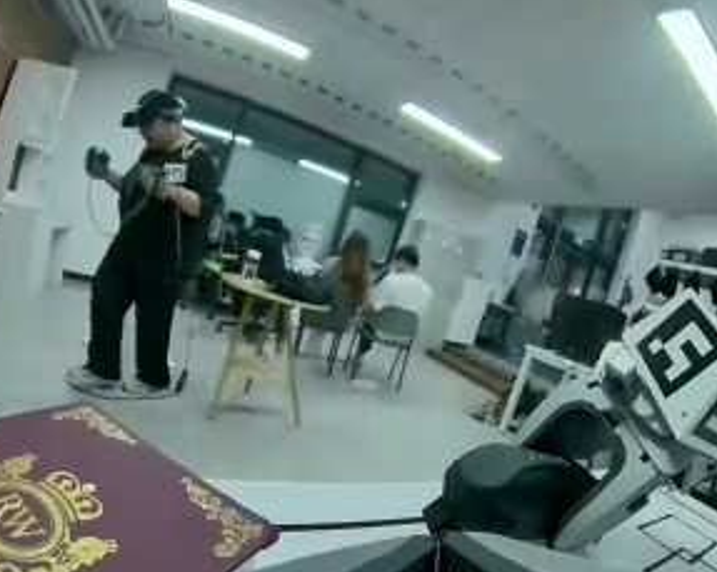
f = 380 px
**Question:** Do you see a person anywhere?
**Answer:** Yep

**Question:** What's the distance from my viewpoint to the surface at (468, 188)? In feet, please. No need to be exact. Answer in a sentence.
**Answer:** The z-distance from the camera to the surface at (468, 188) is 17 ft.

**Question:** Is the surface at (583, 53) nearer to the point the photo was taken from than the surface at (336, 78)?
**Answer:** Yep

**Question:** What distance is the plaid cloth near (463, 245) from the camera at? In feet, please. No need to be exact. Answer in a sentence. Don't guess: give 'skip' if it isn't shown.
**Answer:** skip

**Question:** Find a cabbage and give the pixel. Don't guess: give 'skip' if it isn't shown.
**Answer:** skip

